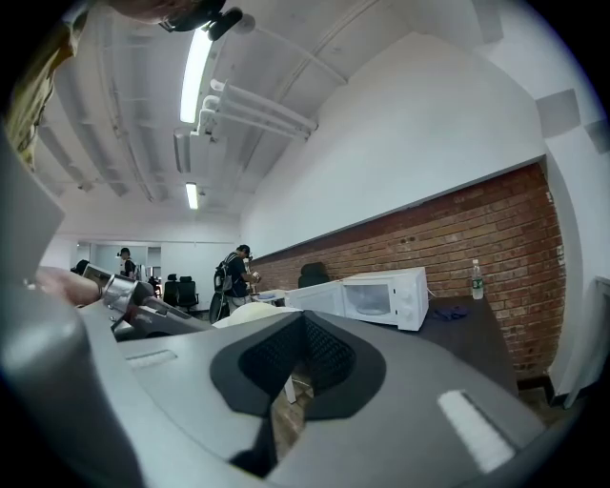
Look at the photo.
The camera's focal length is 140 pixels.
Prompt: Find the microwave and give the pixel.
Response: (376, 297)

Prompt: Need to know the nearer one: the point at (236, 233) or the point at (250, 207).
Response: point at (250, 207)

